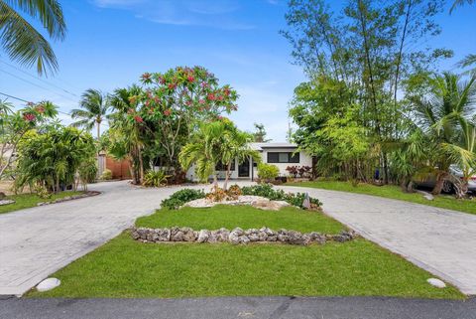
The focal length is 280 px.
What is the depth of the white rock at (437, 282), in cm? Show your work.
Opposite edges: (427, 279), (446, 286)
Actual size: about 21.2 cm
Apparent size = sqrt((446 - 427)^2 + (286 - 279)^2) = 20 px
Distance from the camera = focal length * actual size / apparent size = 280 * 21.2 / 20 = 296.8 cm
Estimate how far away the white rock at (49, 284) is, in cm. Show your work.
Opposite edges: (35, 288), (60, 280)
Actual size: about 27.2 cm
Apparent size = sqrt((60 - 35)^2 + (288 - 280)^2) = 26 px
Distance from the camera = focal length * actual size / apparent size = 280 * 27.2 / 26 = 292.9 cm
